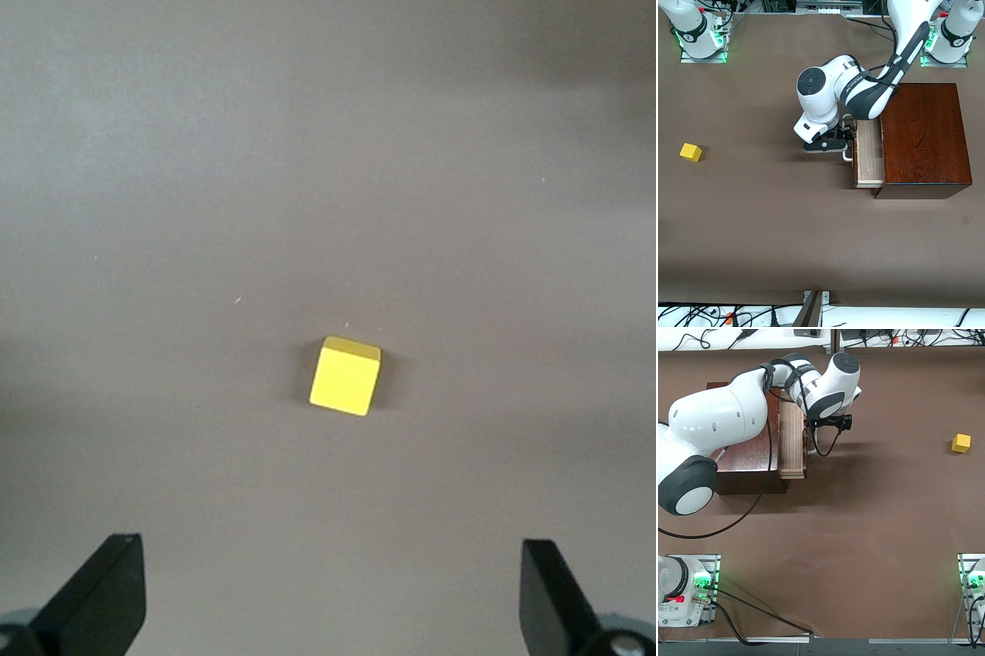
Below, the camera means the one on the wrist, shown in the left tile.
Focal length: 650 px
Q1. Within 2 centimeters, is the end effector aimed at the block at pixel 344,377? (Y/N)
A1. N.

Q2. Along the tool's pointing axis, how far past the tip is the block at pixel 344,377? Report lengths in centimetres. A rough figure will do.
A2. 37 centimeters.

